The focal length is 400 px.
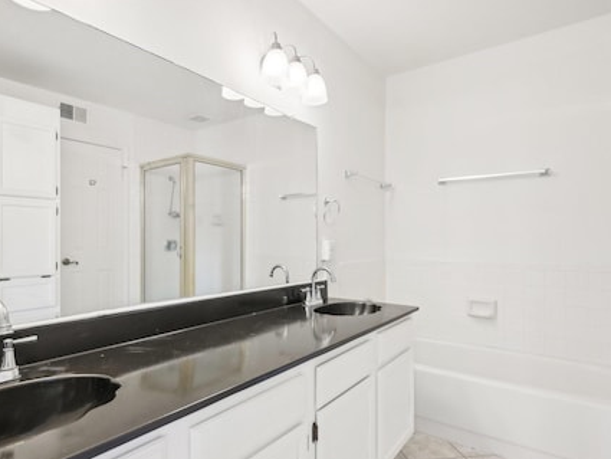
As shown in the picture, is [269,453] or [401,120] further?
[401,120]

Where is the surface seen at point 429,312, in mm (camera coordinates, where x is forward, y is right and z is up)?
(3314, 981, -678)

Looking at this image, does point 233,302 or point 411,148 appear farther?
point 411,148

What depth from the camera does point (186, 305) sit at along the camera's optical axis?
5.26ft

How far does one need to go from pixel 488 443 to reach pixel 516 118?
7.16ft

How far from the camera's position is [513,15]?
8.87 ft

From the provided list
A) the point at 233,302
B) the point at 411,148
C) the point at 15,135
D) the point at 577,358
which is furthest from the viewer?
the point at 411,148

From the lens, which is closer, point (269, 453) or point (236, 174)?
point (269, 453)

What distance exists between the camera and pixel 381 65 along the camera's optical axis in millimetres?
3312

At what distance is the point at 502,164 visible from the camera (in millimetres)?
3072

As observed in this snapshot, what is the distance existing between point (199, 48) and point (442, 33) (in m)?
1.91

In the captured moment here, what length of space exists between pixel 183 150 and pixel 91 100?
1.38ft

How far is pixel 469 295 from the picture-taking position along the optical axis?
124 inches

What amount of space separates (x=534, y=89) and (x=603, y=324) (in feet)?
5.36

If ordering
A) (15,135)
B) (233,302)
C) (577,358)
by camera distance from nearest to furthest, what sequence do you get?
1. (15,135)
2. (233,302)
3. (577,358)

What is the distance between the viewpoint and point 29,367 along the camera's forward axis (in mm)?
1042

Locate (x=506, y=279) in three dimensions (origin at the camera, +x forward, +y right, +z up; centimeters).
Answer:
(304, 144, -37)

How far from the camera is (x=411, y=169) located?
11.2 ft

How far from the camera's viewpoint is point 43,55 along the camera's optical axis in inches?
47.1

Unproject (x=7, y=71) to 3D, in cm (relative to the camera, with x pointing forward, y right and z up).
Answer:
(110, -88, 47)

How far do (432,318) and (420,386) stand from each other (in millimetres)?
778

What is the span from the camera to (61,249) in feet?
4.03

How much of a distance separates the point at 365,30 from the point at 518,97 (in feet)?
3.97
